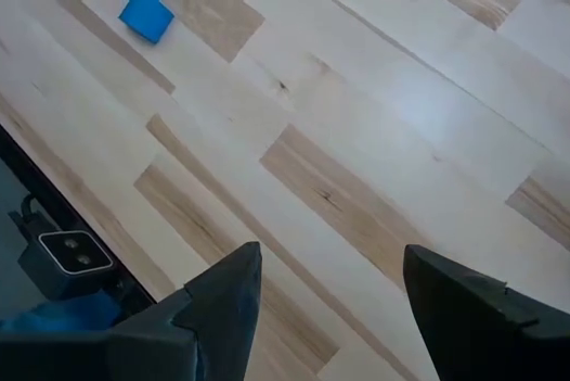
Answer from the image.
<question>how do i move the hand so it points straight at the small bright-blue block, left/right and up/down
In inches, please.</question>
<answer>left 5.5 inches; up 3.4 inches</answer>
